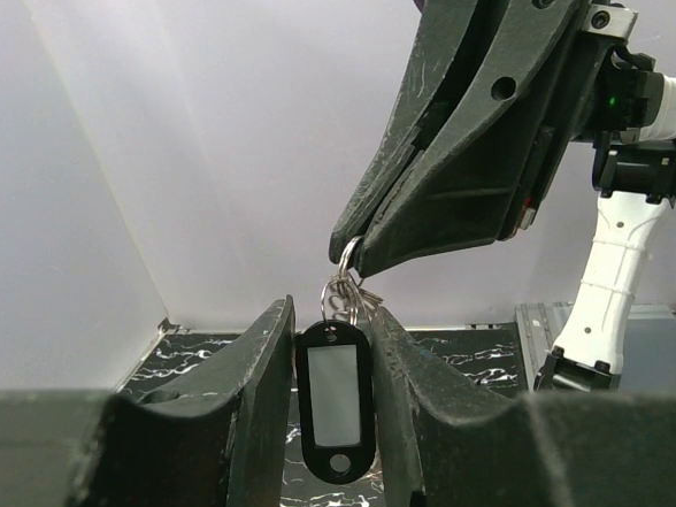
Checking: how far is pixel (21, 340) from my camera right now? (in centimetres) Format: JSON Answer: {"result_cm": 70.2}
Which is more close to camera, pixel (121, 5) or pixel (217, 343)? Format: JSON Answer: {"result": "pixel (121, 5)"}
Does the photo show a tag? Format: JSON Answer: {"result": true}
